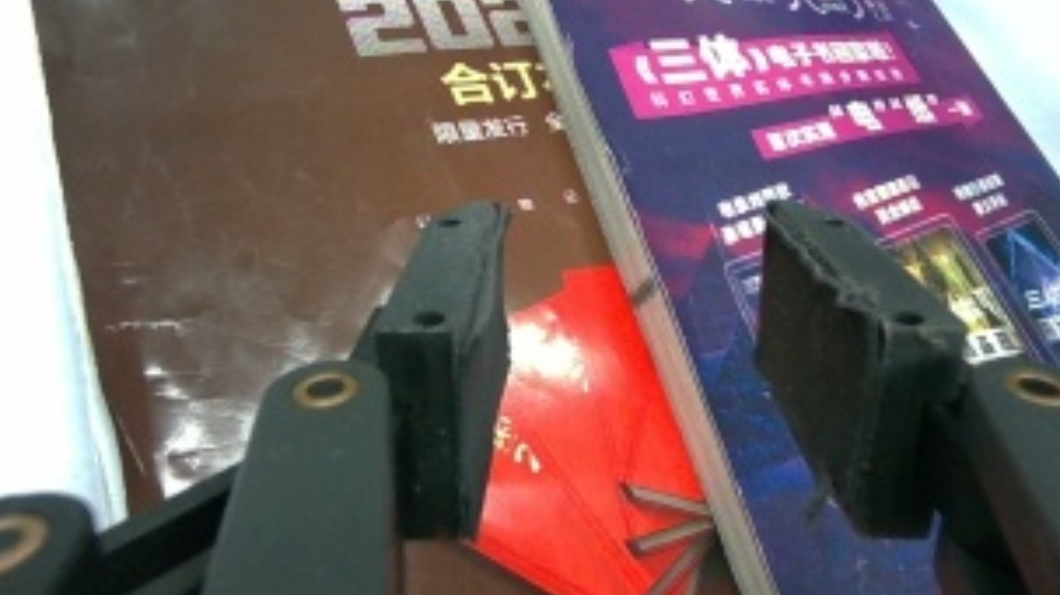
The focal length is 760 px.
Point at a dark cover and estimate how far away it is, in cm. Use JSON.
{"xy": [292, 71], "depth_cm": 18.0}
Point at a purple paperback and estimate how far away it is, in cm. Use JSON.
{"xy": [778, 78], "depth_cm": 23.3}
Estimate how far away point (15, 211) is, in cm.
14.4
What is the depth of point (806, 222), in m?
0.097
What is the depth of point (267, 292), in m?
0.148
